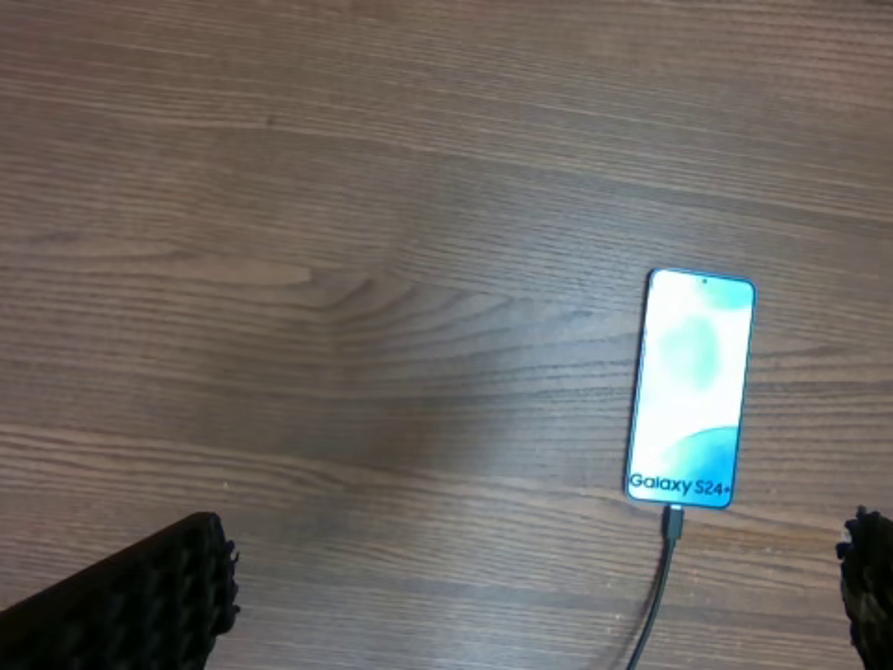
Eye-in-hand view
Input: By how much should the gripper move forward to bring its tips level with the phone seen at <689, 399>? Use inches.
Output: 11.0 inches.
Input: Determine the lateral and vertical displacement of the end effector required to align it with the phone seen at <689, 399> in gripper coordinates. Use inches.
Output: Right 4.4 inches, down 5.8 inches.
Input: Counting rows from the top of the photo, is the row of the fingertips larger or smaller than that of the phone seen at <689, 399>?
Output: Larger.
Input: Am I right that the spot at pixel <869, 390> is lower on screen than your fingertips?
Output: No.
